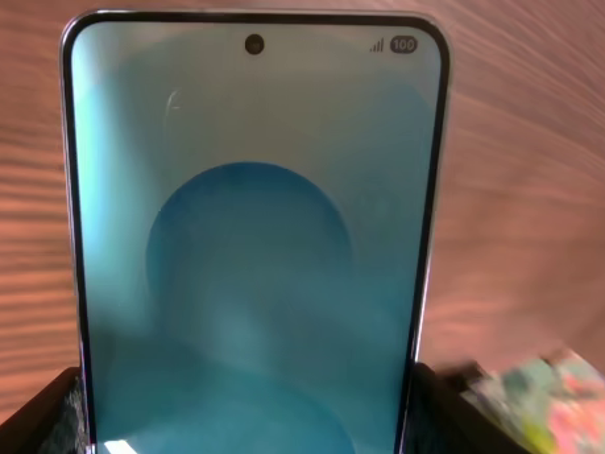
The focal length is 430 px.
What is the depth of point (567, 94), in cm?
20.9
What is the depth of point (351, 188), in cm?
7.6
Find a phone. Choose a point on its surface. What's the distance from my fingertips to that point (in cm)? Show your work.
Where the fingertips would meet: pixel (242, 389), depth ≈ 9.5 cm
Phone: pixel (255, 119), depth ≈ 7.2 cm
Ahead = object depth - fingertip depth = 7.2 - 9.5 = -2.3 cm
Right of the fingertips ≈ 0.2 cm
Down from the fingertips ≈ -5.4 cm
Distance = √(ahead² + right² + down²) = √((-2.3)² + 0.2² + (-5.4)²) = 5.9 cm
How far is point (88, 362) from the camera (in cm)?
8.3
